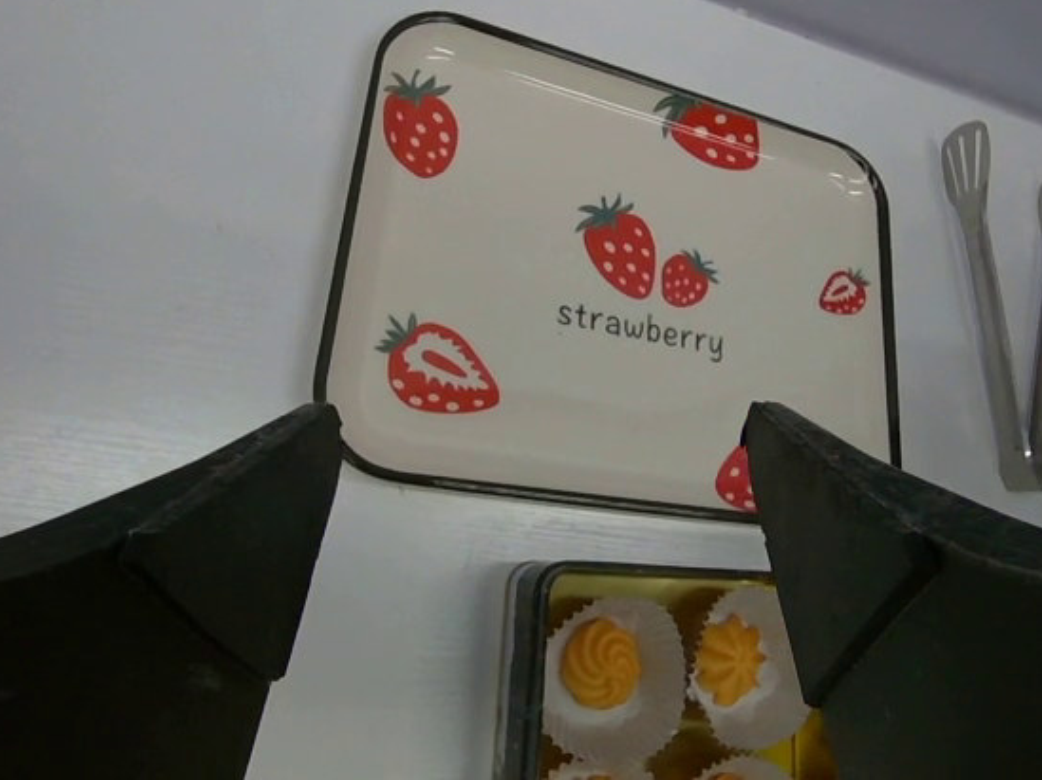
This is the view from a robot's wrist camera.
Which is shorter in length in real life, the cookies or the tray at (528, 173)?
cookies
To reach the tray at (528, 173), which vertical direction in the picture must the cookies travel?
up
